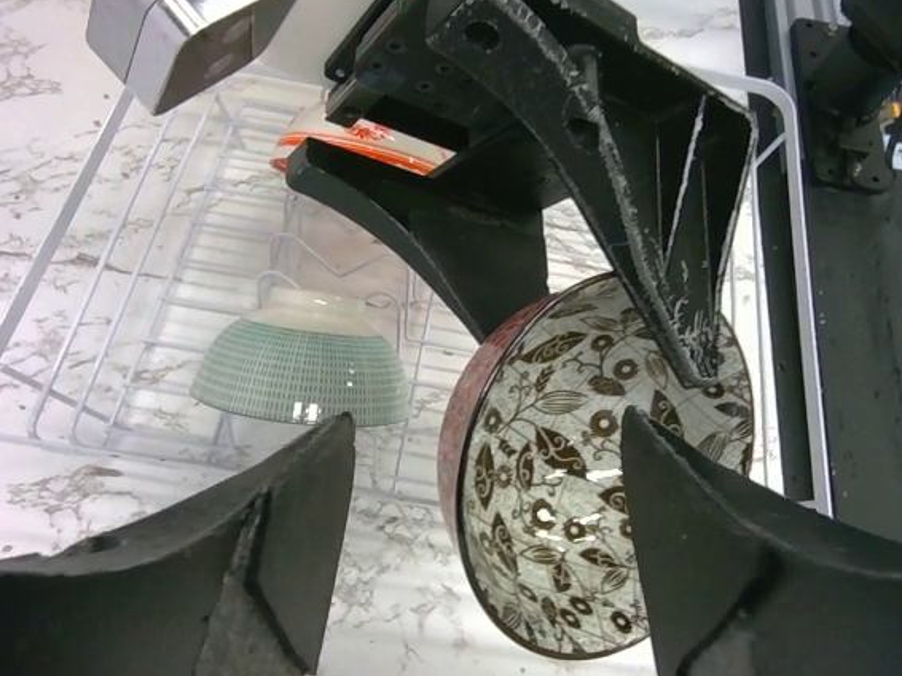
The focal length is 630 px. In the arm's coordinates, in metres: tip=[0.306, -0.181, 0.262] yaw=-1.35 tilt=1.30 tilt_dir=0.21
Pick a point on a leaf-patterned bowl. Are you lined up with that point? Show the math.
Leaf-patterned bowl: pixel (536, 514)
Where the gripper would land, going straight down: (477, 480)
Error right in the picture ≈ 0.022 m
Error up in the picture ≈ -0.008 m
Picture right, in the arm's axes = (cos(yaw), sin(yaw)) = (cos(-1.35), sin(-1.35)) = (0.219, -0.976)
Picture up, in the arm's axes = (-sin(yaw), cos(yaw)) = (0.976, 0.219)
Move = error right × picture right + error up × picture up = 0.022 × (0.219, -0.976) + (-0.008) × (0.976, 0.219) = (-0.003, -0.023) m
New position = tip + move = (0.306, -0.181) + (-0.003, -0.023) = (0.303, -0.204) m
Distance to move = √((-0.003)² + (-0.023)²) = 0.023 m
Lined up (within 0.02 m)? 0.023 ≥ 0.02, so no
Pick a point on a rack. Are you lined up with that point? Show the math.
Rack: pixel (177, 227)
Where the gripper would land, going straight down: (477, 480)
Error right in the picture ≈ -0.211 m
Error up in the picture ≈ 0.216 m
Picture right, in the arm's axes = (cos(yaw), sin(yaw)) = (cos(-1.35), sin(-1.35)) = (0.219, -0.976)
Picture up, in the arm's axes = (-sin(yaw), cos(yaw)) = (0.976, 0.219)
Move = error right × picture right + error up × picture up = -0.211 × (0.219, -0.976) + 0.216 × (0.976, 0.219) = (0.165, 0.253) m
New position = tip + move = (0.306, -0.181) + (0.165, 0.253) = (0.471, 0.072) m
Distance to move = √(0.165² + 0.253²) = 0.302 m
Lined up (within 0.02 m)? 0.302 ≥ 0.02, so no
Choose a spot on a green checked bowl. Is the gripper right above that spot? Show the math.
Green checked bowl: pixel (301, 359)
Where the gripper would land, going straight down: (477, 480)
Error right in the picture ≈ -0.079 m
Error up in the picture ≈ 0.068 m
Picture right, in the arm's axes = (cos(yaw), sin(yaw)) = (cos(-1.35), sin(-1.35)) = (0.219, -0.976)
Picture up, in the arm's axes = (-sin(yaw), cos(yaw)) = (0.976, 0.219)
Move = error right × picture right + error up × picture up = -0.079 × (0.219, -0.976) + 0.068 × (0.976, 0.219) = (0.049, 0.092) m
New position = tip + move = (0.306, -0.181) + (0.049, 0.092) = (0.355, -0.089) m
Distance to move = √(0.049² + 0.092²) = 0.104 m
Lined up (within 0.02 m)? 0.104 ≥ 0.02, so no
